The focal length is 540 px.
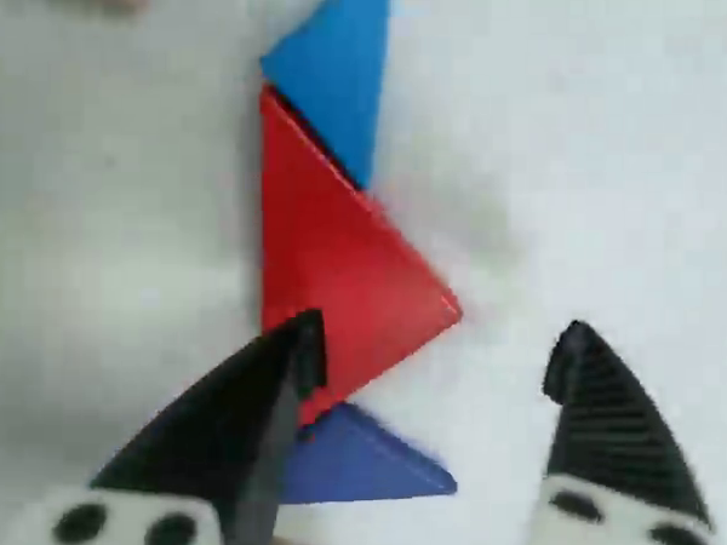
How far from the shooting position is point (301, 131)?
11.3 centimetres

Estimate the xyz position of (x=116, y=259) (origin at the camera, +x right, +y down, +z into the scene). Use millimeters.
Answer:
(-60, -3, 135)

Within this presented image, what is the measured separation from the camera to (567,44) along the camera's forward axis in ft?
0.36

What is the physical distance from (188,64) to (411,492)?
12.1 cm

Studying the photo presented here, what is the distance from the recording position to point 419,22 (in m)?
0.11

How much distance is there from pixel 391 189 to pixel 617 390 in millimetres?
62

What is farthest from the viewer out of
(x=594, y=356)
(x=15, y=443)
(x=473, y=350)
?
(x=15, y=443)

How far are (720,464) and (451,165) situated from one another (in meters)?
0.11

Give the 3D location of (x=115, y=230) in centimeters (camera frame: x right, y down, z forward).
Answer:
(-5.9, -1.0, 13.2)

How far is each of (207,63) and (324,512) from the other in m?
0.13

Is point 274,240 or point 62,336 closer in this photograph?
point 274,240

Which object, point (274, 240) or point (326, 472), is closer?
point (274, 240)

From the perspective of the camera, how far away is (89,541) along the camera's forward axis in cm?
7.0

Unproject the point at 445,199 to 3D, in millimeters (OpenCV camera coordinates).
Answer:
(19, -17, 124)

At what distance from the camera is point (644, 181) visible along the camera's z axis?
12.0 cm

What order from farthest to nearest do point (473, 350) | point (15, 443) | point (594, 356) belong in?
point (15, 443) → point (473, 350) → point (594, 356)

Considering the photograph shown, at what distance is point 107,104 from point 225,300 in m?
0.05

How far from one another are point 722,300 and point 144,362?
146mm

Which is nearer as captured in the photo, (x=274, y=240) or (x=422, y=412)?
(x=274, y=240)

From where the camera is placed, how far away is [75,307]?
0.463ft

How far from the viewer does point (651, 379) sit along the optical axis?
13.9 cm

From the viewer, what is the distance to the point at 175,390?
0.15 m

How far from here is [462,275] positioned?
0.13 metres
